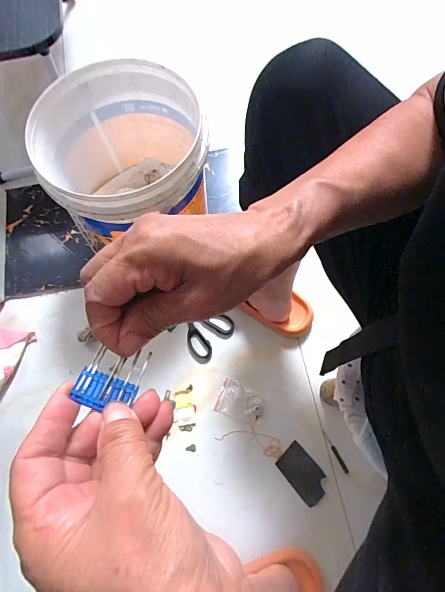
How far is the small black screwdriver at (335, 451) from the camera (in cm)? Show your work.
Opposite edges: (322, 429), (348, 474)
Actual size across the line of sight ~ 8.8 cm
Size in pixels = sqrt((348 - 322)**2 + (474 - 429)**2) = 52 px
Focal length ~ 350 px
Depth = focal length * actual size / size in pixels = 350 * 8.8 / 52 = 59.2 cm
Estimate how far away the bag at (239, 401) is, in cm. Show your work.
Opposite edges: (218, 393), (264, 411)
Actual size across the line of sight ~ 8.6 cm
Size in pixels = sqrt((264 - 218)**2 + (411 - 393)**2) = 49 px
Depth = focal length * actual size / size in pixels = 350 * 8.6 / 49 = 61.4 cm
